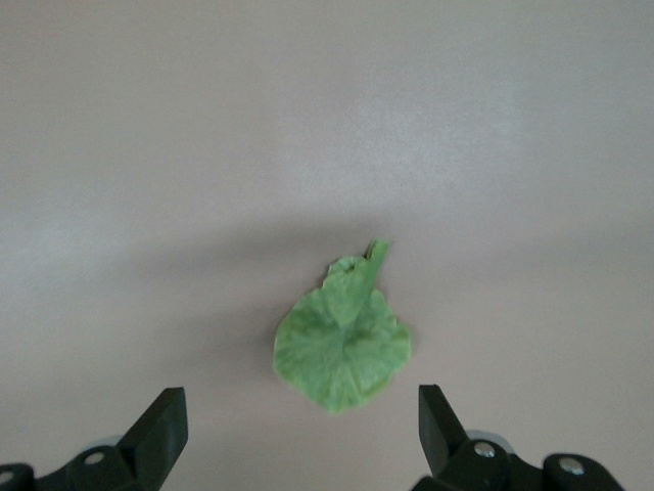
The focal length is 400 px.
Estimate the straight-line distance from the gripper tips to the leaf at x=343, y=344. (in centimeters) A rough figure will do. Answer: My estimate: 18 cm.
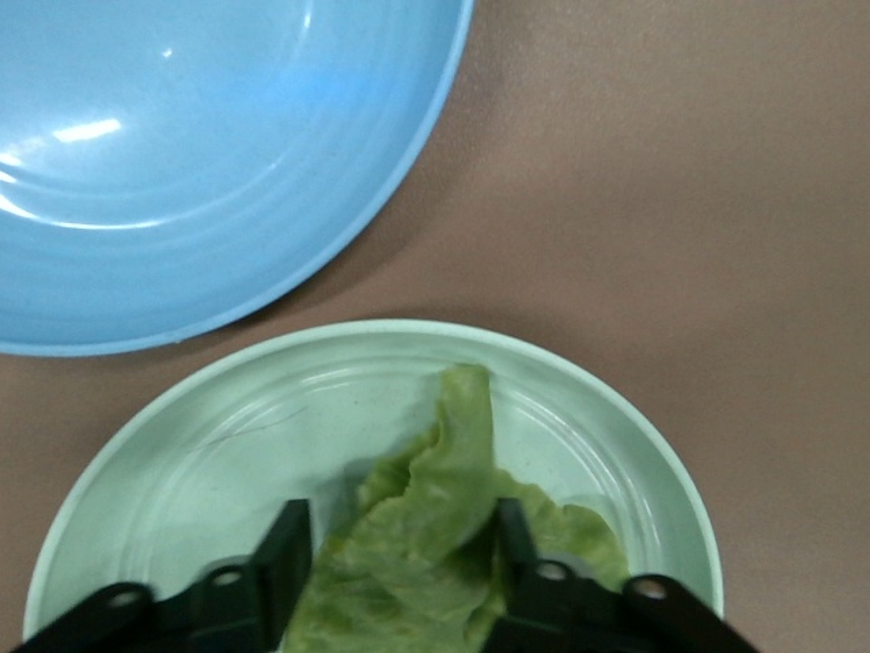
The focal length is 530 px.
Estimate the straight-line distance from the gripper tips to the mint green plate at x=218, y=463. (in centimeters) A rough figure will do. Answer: My estimate: 6 cm.
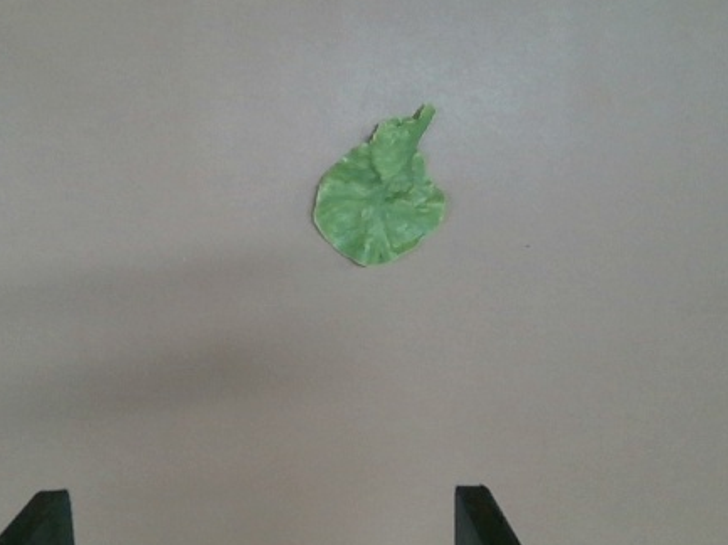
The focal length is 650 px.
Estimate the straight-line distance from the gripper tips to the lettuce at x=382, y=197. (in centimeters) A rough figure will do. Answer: My estimate: 44 cm.
